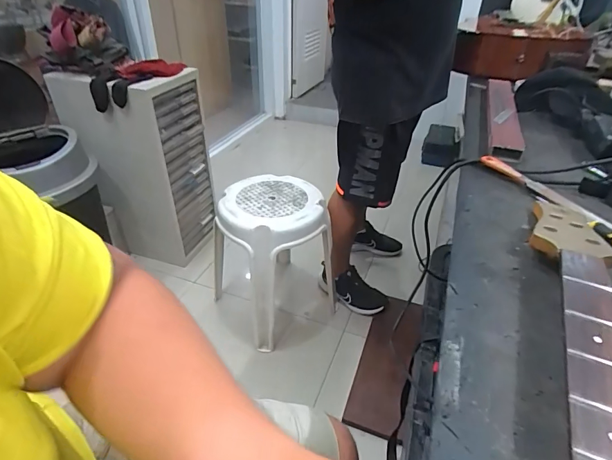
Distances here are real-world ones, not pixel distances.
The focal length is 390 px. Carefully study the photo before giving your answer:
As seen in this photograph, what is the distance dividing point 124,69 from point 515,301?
4.436ft

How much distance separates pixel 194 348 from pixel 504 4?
2.025 metres

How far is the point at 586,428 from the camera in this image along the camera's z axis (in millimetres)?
243

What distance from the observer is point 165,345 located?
267 millimetres

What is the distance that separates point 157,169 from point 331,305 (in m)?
0.792

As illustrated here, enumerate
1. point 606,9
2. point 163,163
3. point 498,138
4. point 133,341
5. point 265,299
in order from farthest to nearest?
point 606,9, point 163,163, point 265,299, point 498,138, point 133,341

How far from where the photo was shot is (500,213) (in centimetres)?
53.1

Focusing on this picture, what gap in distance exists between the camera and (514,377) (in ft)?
1.038

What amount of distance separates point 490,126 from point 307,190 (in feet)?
1.985

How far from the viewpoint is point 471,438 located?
10.90 inches

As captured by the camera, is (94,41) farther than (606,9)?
No

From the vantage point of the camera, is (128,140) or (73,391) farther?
(128,140)

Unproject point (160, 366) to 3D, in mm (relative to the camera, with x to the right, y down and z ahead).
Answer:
(-93, 88, 249)

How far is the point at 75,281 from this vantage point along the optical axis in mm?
264

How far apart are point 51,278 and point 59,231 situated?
0.122 ft

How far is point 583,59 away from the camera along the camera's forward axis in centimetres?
99.4

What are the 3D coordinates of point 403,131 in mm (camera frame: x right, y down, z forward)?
(256, -256, 1012)

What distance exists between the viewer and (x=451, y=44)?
0.905 meters

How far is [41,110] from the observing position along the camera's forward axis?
1187 millimetres

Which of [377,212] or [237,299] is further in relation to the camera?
[377,212]

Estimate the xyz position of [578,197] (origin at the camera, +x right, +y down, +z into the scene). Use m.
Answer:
(0.399, -0.047, 0.566)

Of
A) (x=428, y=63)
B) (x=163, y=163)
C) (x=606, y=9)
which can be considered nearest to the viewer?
(x=428, y=63)

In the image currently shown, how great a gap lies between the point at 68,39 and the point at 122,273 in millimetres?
1251
